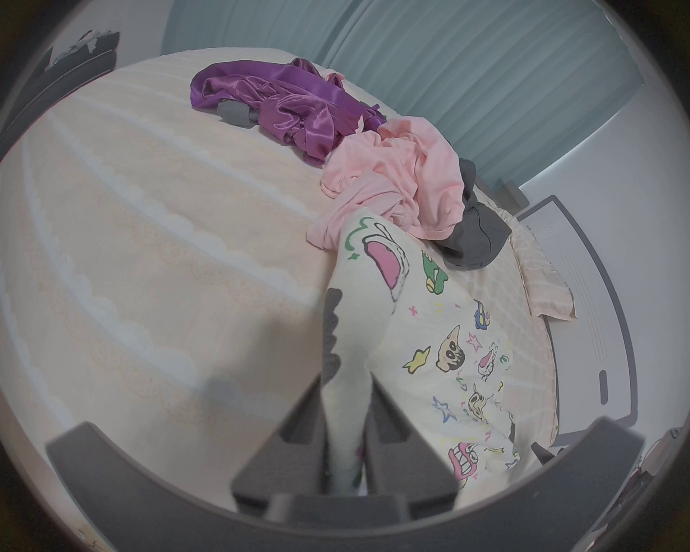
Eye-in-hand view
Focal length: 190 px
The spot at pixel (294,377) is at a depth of 0.10 m.
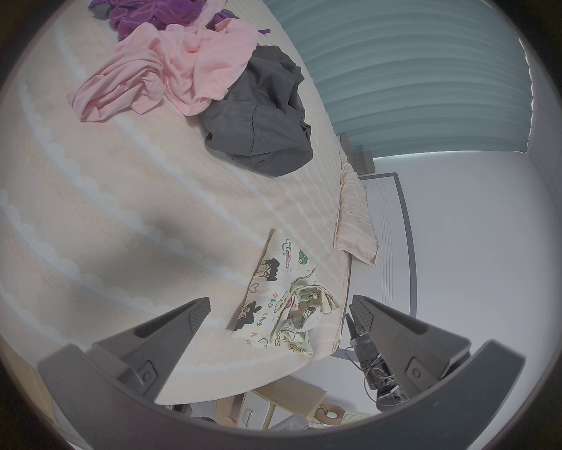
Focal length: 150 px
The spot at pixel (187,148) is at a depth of 0.17 m.
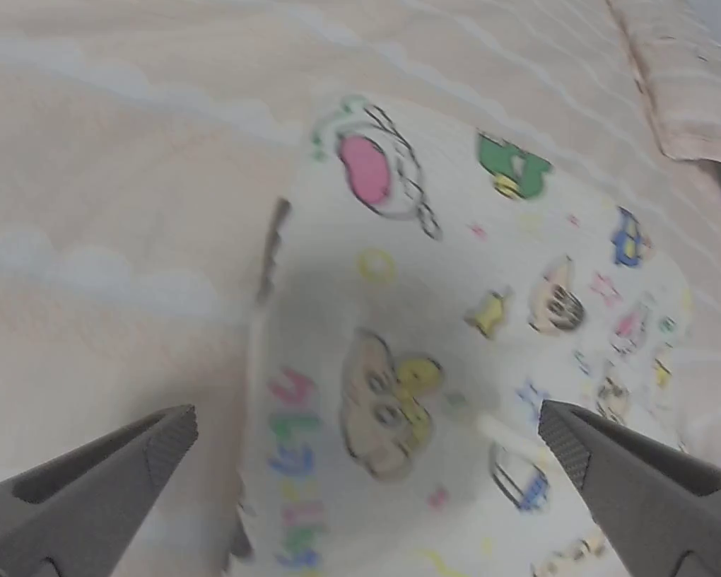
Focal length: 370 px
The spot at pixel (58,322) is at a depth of 0.10 m.
